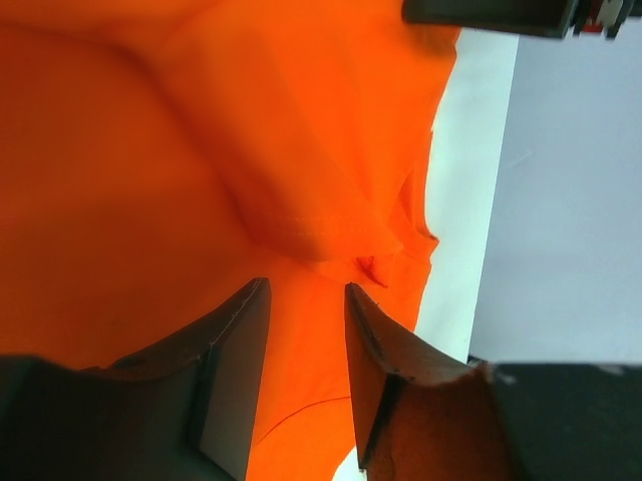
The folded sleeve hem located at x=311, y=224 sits 156 mm from the camera.
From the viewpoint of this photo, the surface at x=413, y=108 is 229 mm away.
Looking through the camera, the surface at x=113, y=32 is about 107 mm away.
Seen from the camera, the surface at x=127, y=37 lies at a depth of 109 mm.
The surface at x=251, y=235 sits 169 mm from the camera.
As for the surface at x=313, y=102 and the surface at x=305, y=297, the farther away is the surface at x=305, y=297.
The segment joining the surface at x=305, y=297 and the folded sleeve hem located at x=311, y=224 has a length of 62 mm.
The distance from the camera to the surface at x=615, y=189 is 387 mm.
